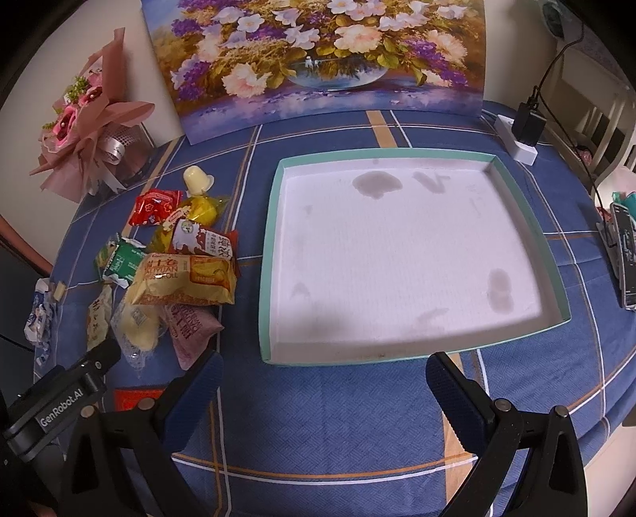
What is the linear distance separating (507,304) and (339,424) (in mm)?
188

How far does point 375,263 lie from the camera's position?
0.22 metres

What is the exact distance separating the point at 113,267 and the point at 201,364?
0.860 feet

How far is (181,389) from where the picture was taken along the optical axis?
2.72 inches

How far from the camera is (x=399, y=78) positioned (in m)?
0.30

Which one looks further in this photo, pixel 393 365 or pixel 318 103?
pixel 318 103

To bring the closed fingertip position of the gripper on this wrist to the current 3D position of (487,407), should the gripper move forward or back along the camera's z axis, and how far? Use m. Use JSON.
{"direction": "back", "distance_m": 0.070}

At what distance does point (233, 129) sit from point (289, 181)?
22.9 cm

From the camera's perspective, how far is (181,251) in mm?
202

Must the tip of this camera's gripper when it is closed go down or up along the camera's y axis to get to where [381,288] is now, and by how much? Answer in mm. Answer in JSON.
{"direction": "up", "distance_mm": 28}

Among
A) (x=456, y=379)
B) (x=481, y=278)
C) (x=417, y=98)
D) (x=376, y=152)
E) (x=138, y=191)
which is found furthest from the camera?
(x=138, y=191)

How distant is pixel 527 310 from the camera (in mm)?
177

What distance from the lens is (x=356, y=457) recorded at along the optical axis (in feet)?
0.51

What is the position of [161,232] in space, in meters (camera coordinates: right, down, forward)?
(-0.184, -0.054, 0.234)

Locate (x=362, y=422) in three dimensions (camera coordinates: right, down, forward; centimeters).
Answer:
(3.2, 11.3, 16.7)

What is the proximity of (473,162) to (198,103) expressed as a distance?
1.544 ft

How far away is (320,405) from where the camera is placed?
178 mm

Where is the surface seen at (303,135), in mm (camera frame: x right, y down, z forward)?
(-28, -229, 337)

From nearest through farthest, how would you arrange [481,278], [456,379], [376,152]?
[456,379] < [481,278] < [376,152]

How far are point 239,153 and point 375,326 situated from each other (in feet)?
1.10

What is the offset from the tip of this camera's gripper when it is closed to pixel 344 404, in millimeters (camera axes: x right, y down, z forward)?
(17, 63, 47)

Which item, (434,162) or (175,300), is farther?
(434,162)

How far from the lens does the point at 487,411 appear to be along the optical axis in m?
0.06

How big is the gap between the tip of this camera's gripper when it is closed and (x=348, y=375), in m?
0.07

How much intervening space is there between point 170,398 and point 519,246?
1.039ft

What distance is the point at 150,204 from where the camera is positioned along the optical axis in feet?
0.88

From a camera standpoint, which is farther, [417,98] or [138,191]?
[138,191]
